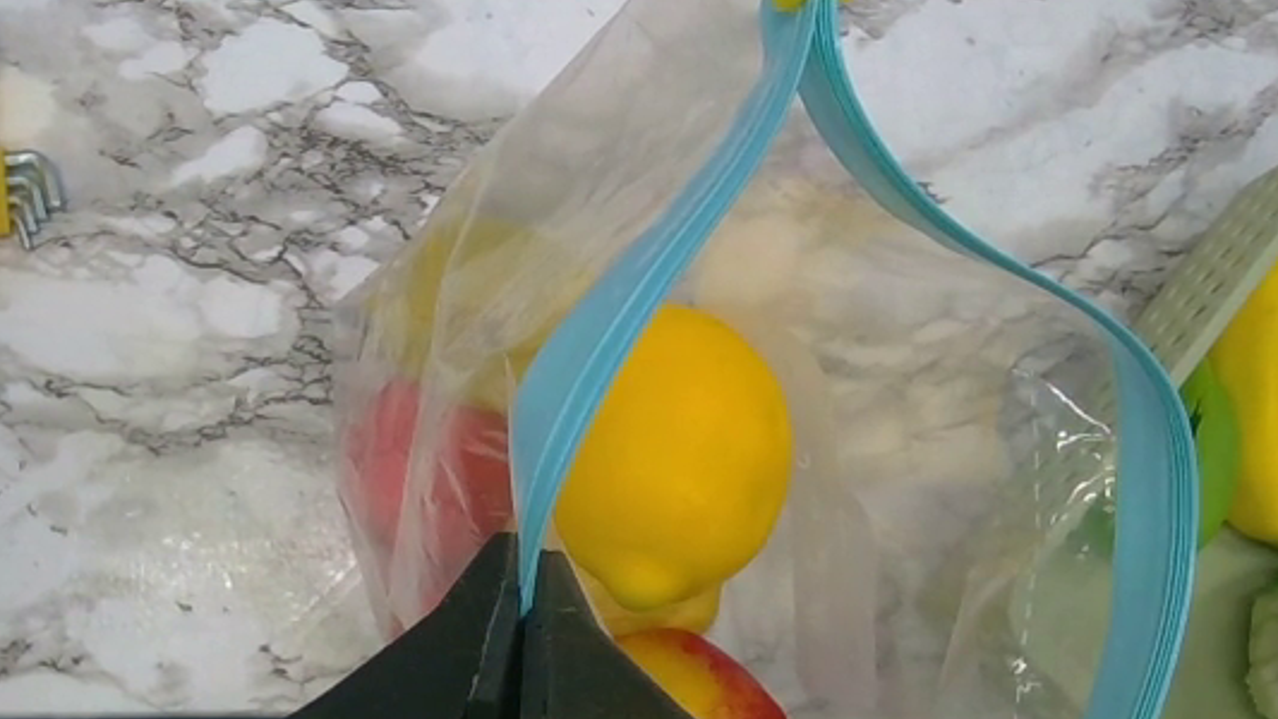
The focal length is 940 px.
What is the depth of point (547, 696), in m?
0.085
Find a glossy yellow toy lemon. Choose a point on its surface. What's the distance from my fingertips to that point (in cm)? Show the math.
Where the fingertips would meet: pixel (522, 573), depth ≈ 14.9 cm
Glossy yellow toy lemon: pixel (670, 502), depth ≈ 22.8 cm
Ahead = object depth − fingertip depth = 22.8 − 14.9 = 7.9 cm
Right of the fingertips ≈ 3.2 cm
Down from the fingertips ≈ -0.7 cm
Distance = √(ahead² + right² + down²) = √(7.9² + 3.2² + (-0.7)²) = 8.6 cm
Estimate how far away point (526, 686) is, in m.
0.091
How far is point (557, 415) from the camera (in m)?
0.129
